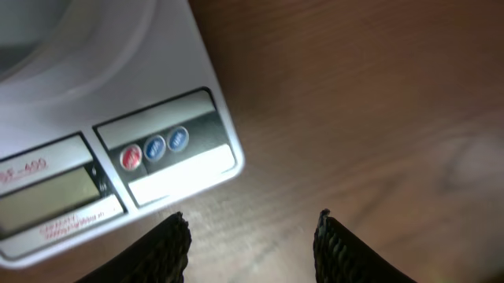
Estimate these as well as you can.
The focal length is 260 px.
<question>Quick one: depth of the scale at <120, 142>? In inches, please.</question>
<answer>5.7 inches</answer>
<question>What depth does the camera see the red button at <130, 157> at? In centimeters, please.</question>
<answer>14.8 centimeters</answer>
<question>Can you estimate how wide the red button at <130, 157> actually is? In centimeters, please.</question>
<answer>1.2 centimeters</answer>
